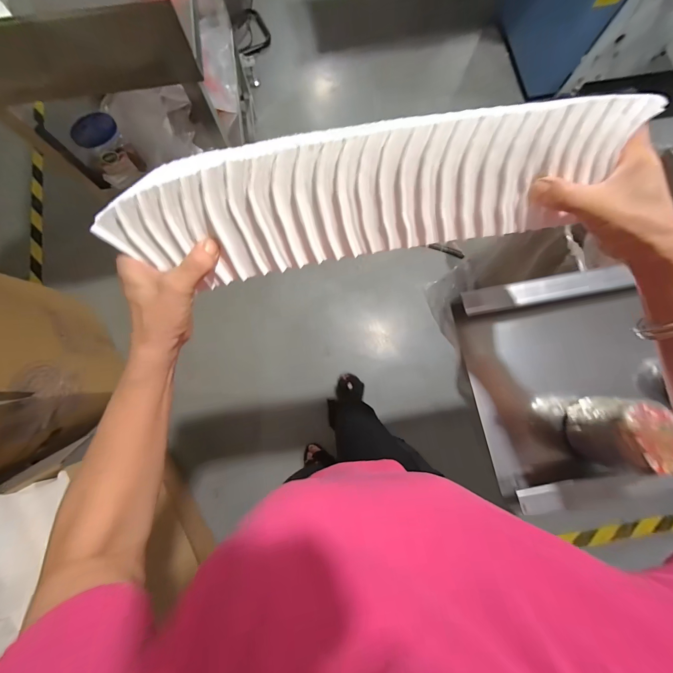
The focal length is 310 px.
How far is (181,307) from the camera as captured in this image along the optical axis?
27.4 centimetres

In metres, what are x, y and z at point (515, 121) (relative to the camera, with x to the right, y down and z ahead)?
(0.141, -0.169, 0.237)

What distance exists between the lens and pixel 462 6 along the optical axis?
5.314ft

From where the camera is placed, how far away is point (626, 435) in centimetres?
38.3

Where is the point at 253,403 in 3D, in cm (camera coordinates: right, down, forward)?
(-40.7, 32.4, 150.2)

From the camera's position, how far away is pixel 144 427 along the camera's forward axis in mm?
287

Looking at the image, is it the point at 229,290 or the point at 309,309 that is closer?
the point at 229,290

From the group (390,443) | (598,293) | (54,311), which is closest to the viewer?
(598,293)

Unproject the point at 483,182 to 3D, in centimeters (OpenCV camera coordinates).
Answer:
(12.8, -13.4, 26.4)

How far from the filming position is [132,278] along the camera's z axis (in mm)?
268

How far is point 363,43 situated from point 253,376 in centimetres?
205.0

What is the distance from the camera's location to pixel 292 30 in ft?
5.496

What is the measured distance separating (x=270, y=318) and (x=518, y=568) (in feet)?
4.660

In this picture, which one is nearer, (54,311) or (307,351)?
(54,311)

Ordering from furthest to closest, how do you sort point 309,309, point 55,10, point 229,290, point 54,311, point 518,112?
1. point 309,309
2. point 229,290
3. point 54,311
4. point 55,10
5. point 518,112

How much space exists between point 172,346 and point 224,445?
1.284m

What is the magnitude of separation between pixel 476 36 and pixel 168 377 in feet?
7.863

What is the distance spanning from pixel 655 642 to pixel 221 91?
1437 mm

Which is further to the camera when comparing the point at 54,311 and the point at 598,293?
the point at 54,311

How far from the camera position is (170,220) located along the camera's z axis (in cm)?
25.6

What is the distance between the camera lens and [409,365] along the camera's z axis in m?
1.521

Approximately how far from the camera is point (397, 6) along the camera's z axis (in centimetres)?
166.5

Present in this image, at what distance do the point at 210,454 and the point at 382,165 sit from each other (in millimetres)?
1442
